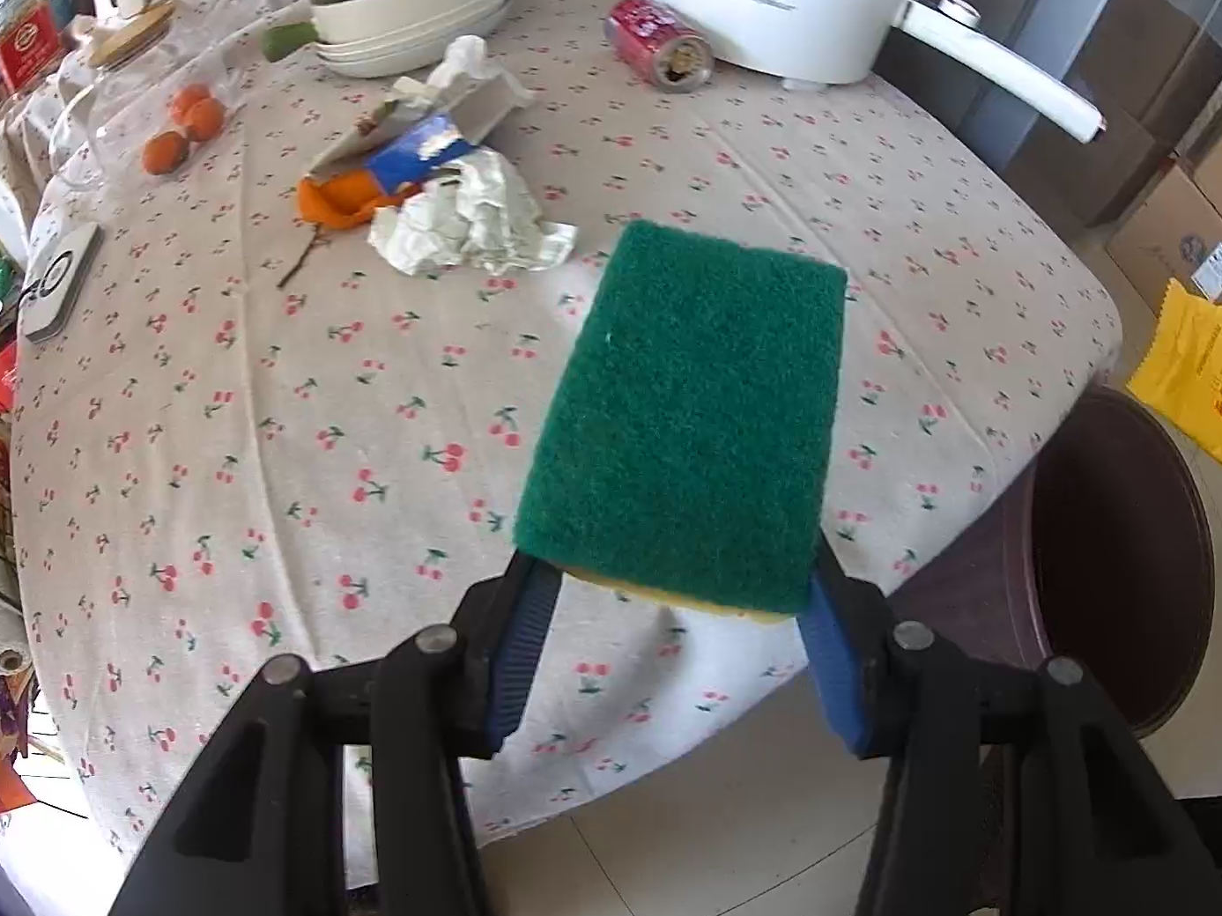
Which has the larger depth value, the green sponge or the can at (x=648, y=36)?
(a) the green sponge
(b) the can
(b)
Which has the larger depth value, the dark brown trash bin or the cherry-print cloth?
(a) the dark brown trash bin
(b) the cherry-print cloth
(a)
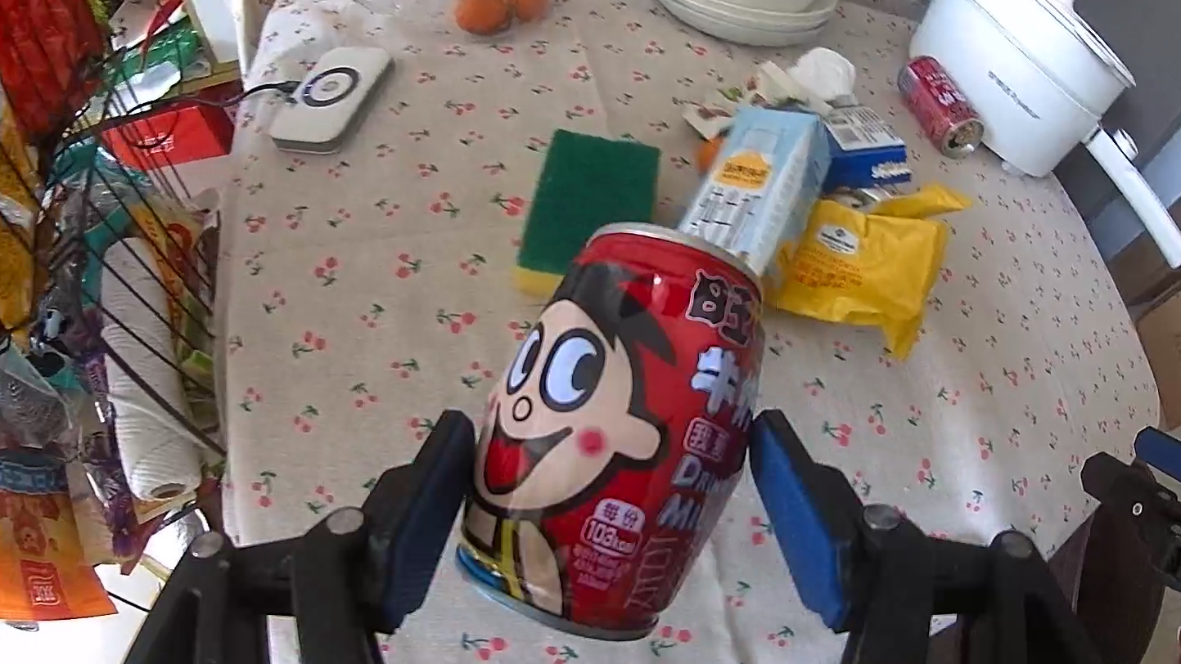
Which has the larger depth value, the red can at (x=611, y=447) or the yellow wrapper at (x=866, y=270)?
(a) the red can
(b) the yellow wrapper
(b)
